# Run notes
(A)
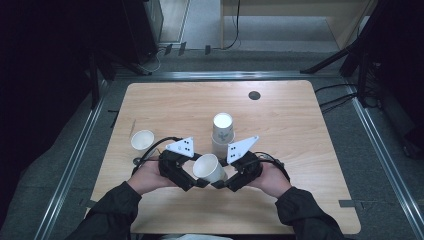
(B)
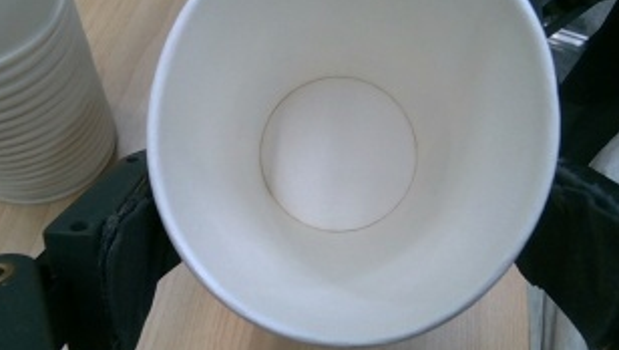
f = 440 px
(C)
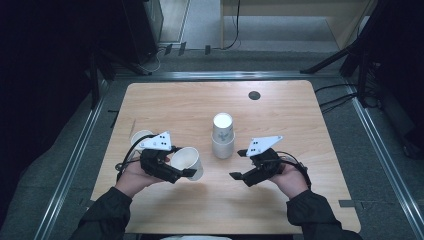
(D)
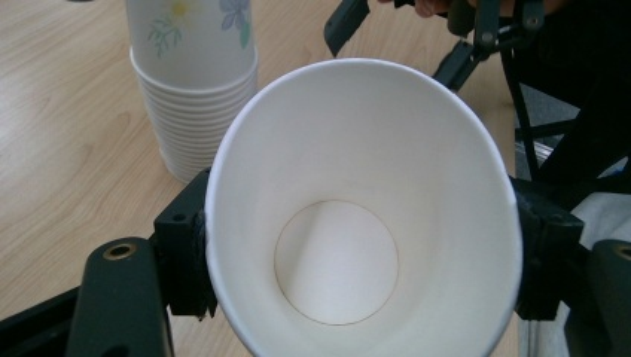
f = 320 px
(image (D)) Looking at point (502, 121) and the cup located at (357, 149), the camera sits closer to the cup located at (357, 149).
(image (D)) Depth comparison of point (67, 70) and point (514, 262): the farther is point (67, 70).
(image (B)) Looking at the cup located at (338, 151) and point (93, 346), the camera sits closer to point (93, 346).
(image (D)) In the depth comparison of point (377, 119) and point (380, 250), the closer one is point (377, 119).
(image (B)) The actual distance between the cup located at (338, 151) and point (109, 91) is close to 174 mm.
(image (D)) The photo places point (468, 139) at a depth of 81 mm.
